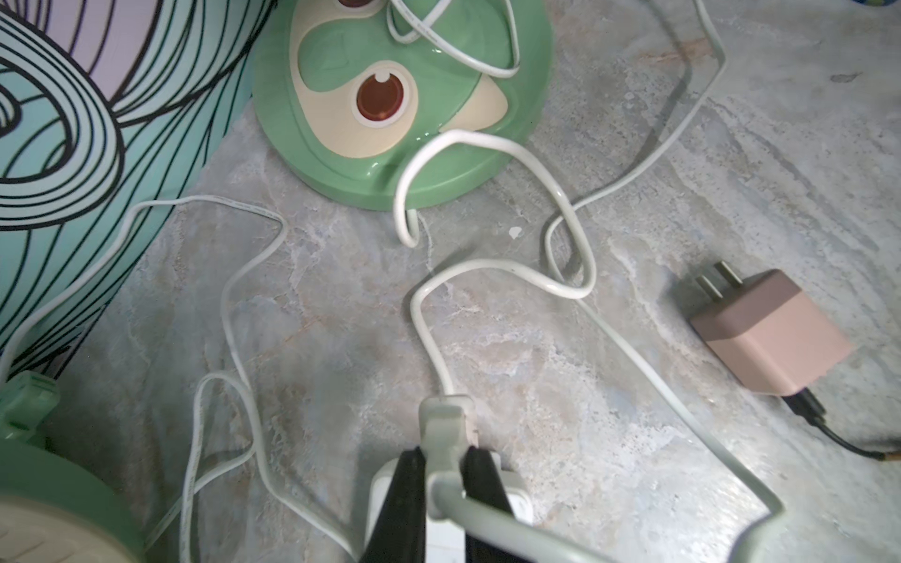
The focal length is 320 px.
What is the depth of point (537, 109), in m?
0.209
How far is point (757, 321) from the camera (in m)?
0.154
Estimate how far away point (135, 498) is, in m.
0.197
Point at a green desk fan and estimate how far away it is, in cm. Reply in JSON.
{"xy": [377, 73], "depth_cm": 20.4}
